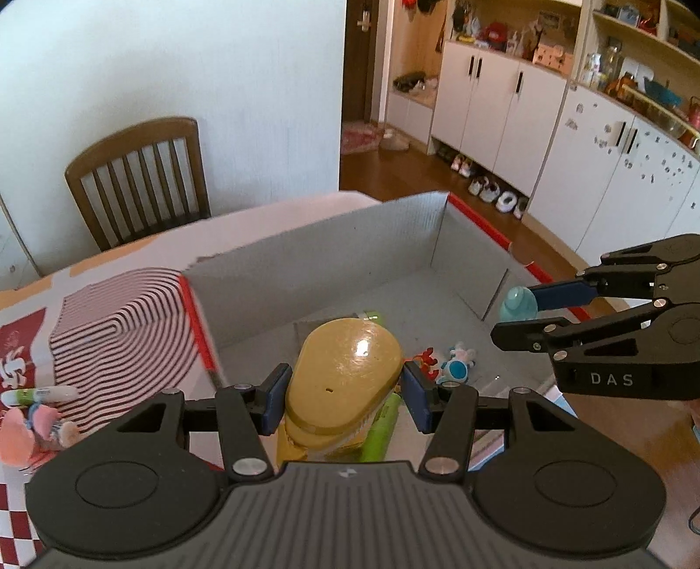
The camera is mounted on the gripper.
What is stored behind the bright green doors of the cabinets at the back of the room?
The cabinet doors are white, not bright green, and they are closed, so what is behind them can't be seen.
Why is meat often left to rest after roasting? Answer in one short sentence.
Resting helps the meat hold on to its juices when it is cut.
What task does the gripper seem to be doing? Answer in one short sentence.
It seems to be moving a yellow oval object into or out of an open box on the table.
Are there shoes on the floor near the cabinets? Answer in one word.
Yes
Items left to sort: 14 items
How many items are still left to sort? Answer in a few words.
14 items
please estimate depth for the yellow oval case at column 345, row 372
Report lengths in cm. Answer in JSON.
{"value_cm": 14.0}
